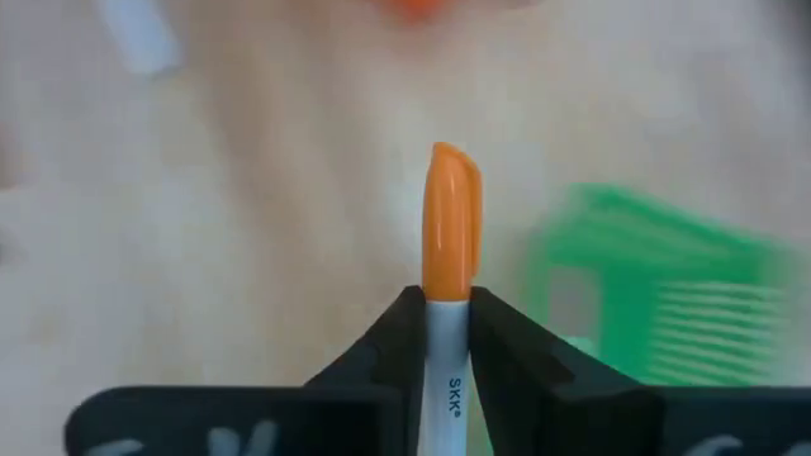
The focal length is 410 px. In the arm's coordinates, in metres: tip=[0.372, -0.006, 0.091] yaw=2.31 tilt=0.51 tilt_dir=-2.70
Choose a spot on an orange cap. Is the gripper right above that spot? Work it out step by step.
Orange cap: pixel (451, 209)
Spot straight below the gripper: (446, 299)
Gap right in the image ≈ -0.002 m
Gap up in the image ≈ 0.021 m
Image right, in the arm's axes = (cos(yaw), sin(yaw)) = (cos(2.31), sin(2.31)) = (-0.674, 0.739)
Image up, in the arm's axes = (-sin(yaw), cos(yaw)) = (-0.739, -0.674)
Move = gap right · image right + gap up · image up = -0.002 · (-0.674, 0.739) + 0.021 · (-0.739, -0.674) = (-0.014, -0.016) m
New position = tip + move = (0.372, -0.006) + (-0.014, -0.016) = (0.358, -0.022) m
Distance to move = √((-0.014)² + (-0.016)²) = 0.021 m
Lined up (within 0.02 m)? 0.021 ≥ 0.02, so no
